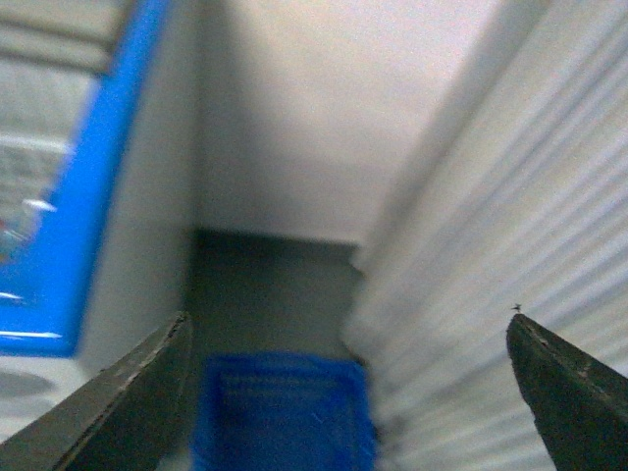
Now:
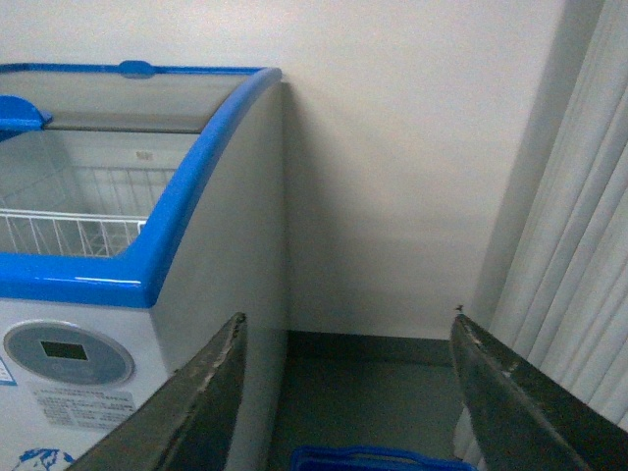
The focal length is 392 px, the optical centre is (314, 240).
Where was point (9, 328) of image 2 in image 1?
out of view
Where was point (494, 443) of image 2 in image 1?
on the gripper
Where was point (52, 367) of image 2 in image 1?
out of view
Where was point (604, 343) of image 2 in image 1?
hidden
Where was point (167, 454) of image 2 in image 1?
on the gripper
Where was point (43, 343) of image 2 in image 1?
out of view
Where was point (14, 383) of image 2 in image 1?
out of view
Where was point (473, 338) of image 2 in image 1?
on the gripper
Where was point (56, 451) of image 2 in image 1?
out of view
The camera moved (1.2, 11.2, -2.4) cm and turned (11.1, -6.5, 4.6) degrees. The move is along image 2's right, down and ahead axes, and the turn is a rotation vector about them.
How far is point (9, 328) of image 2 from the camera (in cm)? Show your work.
Same point in image 1: out of view, so can't triangulate
Depth by eye ≈ 28.4 cm
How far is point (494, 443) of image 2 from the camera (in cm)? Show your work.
Same point in image 1: it moves with the camera, so can't triangulate
Depth by eye ≈ 8.0 cm
